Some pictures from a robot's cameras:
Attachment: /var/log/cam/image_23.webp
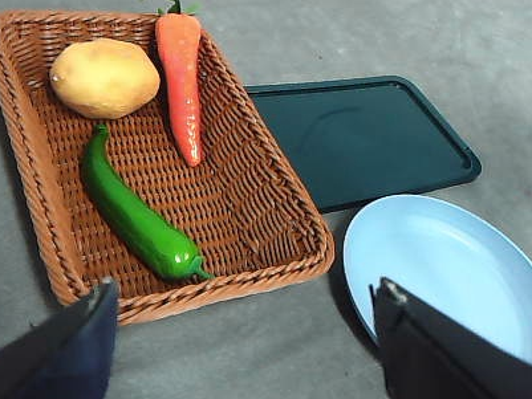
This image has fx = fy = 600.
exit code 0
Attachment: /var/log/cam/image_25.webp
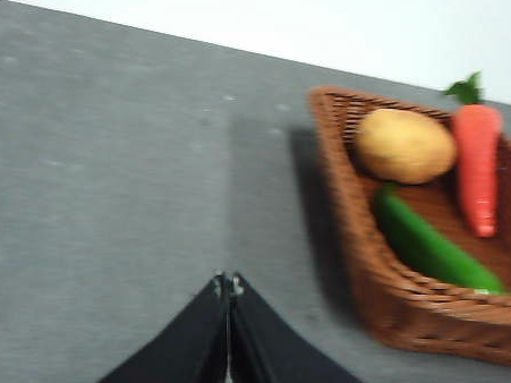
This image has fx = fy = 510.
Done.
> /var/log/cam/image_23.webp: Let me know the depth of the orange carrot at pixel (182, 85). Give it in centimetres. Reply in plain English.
Estimated at 50.5 centimeters.
